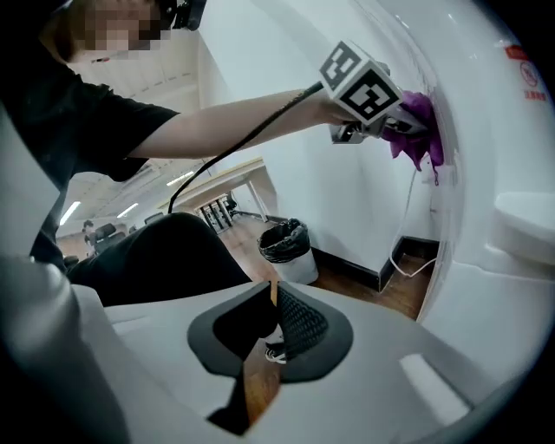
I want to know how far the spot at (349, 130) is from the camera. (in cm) 18.1 cm
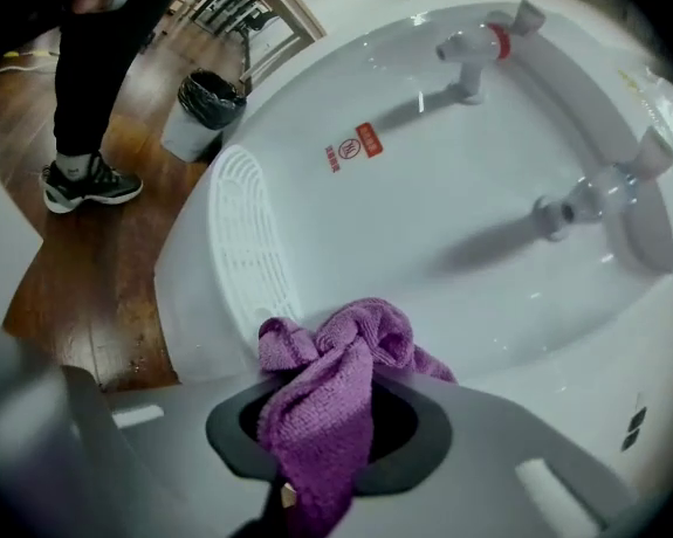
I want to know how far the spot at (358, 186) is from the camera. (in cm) 12.1 cm
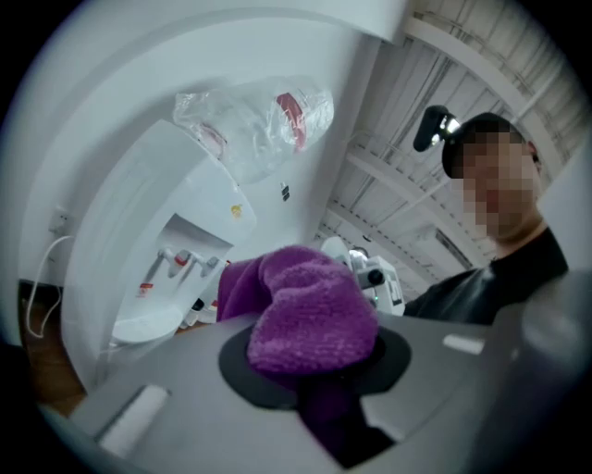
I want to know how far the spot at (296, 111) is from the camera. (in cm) 29.2 cm
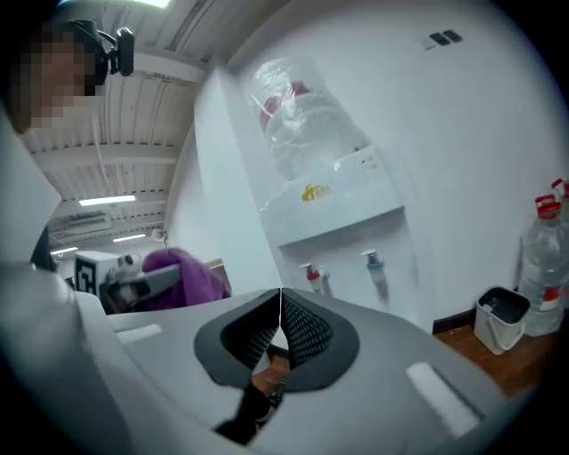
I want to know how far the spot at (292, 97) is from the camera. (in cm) 24.2 cm
